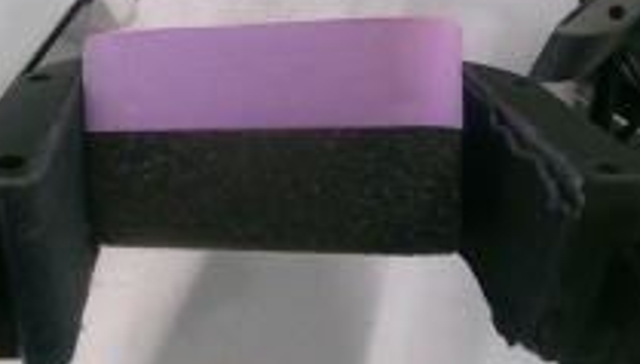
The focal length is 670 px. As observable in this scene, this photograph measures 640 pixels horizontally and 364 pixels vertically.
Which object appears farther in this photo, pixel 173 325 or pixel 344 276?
pixel 344 276

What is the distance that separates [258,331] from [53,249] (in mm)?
126

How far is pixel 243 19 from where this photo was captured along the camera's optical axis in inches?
10.24

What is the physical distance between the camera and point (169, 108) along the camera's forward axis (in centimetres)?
9.6

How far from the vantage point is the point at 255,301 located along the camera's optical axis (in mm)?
205

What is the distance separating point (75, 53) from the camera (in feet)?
0.73

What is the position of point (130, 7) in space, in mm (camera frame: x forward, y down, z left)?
(208, -57, 62)

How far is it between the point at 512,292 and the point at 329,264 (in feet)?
0.43

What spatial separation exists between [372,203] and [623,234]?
32 millimetres

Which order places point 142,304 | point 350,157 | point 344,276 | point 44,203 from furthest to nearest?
point 344,276, point 142,304, point 350,157, point 44,203

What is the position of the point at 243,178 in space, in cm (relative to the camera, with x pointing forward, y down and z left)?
(9.7, 0.0, 1.1)

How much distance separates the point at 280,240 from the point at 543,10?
286 millimetres

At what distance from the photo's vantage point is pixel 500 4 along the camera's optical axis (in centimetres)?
33.3

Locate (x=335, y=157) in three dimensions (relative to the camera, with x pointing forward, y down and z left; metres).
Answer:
(0.097, -0.004, -0.002)

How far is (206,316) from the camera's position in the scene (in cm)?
19.6

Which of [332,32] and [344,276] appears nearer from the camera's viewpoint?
[332,32]

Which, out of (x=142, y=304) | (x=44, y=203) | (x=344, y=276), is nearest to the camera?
(x=44, y=203)

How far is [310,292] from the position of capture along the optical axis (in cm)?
21.4

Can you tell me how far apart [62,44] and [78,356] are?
0.354 ft

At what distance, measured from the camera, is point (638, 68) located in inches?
36.56

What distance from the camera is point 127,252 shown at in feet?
0.64

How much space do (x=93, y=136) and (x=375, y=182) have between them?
0.139ft

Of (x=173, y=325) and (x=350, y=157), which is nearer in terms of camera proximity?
(x=350, y=157)
